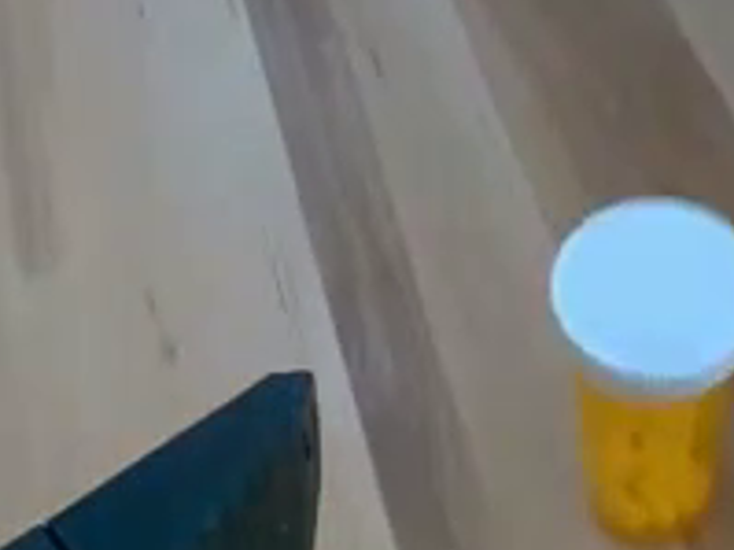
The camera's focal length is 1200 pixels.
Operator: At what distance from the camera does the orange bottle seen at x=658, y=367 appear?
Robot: I'd say 14 cm.
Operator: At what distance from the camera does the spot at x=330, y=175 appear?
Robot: The camera is 24 cm from the spot at x=330, y=175.
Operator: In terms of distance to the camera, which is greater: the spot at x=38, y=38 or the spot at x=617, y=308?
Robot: Probably the spot at x=38, y=38.
